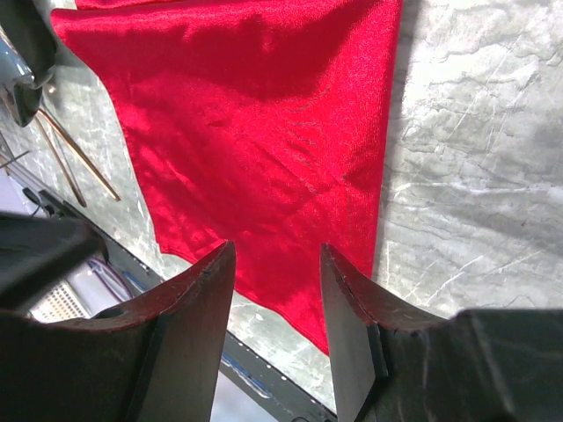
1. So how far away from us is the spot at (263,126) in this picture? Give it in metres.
Approx. 0.199 m.
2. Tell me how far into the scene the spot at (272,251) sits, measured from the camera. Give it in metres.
Approx. 0.258 m.
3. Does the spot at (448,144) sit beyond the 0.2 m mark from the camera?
Nope.
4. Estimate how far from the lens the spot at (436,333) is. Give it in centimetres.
Approx. 4.0 cm.
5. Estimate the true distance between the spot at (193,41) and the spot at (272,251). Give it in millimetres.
Approx. 147 mm.
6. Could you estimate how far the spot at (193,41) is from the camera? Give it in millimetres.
Approx. 188 mm.
